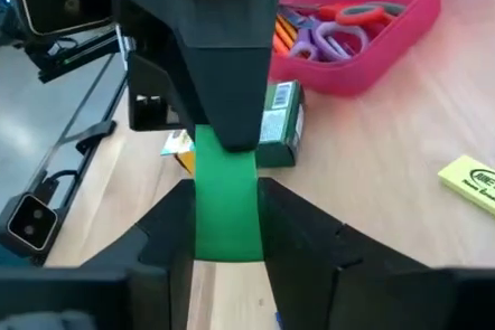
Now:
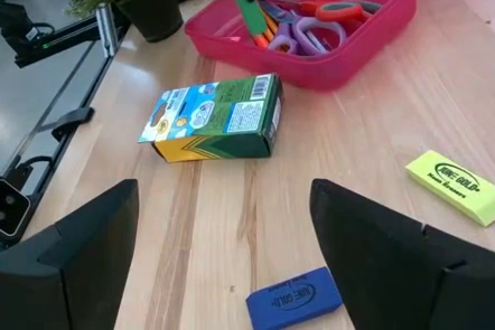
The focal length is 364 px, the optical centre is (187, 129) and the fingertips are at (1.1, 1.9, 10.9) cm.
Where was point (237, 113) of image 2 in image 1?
[260, 122]
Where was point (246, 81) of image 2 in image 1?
[268, 89]
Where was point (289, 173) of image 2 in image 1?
[316, 182]
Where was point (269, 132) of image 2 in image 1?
[292, 141]
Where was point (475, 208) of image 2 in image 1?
out of view
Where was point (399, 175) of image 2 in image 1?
[431, 182]
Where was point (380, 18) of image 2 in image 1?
[402, 21]
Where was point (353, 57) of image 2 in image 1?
[376, 62]
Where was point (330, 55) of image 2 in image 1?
[352, 61]
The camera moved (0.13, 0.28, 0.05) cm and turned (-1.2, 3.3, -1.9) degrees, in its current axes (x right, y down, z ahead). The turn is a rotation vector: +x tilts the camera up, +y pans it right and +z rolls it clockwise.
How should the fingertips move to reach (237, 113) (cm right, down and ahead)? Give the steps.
In image 1: (260, 122)
Lens distortion: small
Corrected for the turn = (260, 122) rotated by (1.2, -3.3, 1.9) degrees = (239, 117)
Disparity in y = 117 - 113 = 4 px, too small to triangulate
Depth ≈ 29.1 cm
Right of the camera = (x - centre x) · depth / focal length = (237 - 187) · 29.1 / 364 = 4.0 cm
Down from the camera = (y - centre y) · depth / focal length = (113 - 129) · 29.1 / 364 = -1.3 cm
From the fingertips = (right, down, depth) - fingertips = (4.0, -1.3, 29.1) - (1.1, 1.9, 10.9) = (2.9, -3.2, 18.2) cm
Between the fingers? no
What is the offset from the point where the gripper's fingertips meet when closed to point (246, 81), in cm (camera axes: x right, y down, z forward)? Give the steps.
In image 1: (268, 89)
Lens distortion: small
Corrected for the turn = (268, 89) rotated by (1.2, -3.3, 1.9) degrees = (248, 84)
Disparity in y = 84 - 81 = 3 px, too small to triangulate
Depth ≈ 31.8 cm
Right of the camera = (x - centre x) · depth / focal length = (246 - 187) · 31.8 / 364 = 5.2 cm
Down from the camera = (y - centre y) · depth / focal length = (81 - 129) · 31.8 / 364 = -4.2 cm
From the fingertips = (right, down, depth) - fingertips = (5.2, -4.2, 31.8) - (1.1, 1.9, 10.9) = (4.1, -6.1, 20.9) cm
Between the fingers? no
